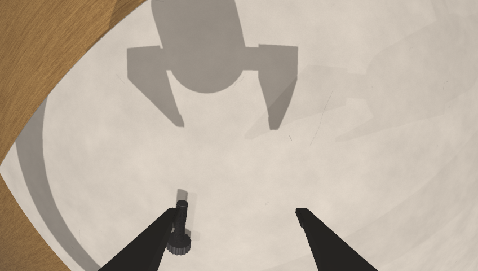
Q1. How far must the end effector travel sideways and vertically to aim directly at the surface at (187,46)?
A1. It needs 1.8in to the left and 4.5in up.

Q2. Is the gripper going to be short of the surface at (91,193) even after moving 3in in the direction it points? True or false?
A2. True.

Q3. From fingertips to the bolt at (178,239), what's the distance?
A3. 5.0in, roughly.

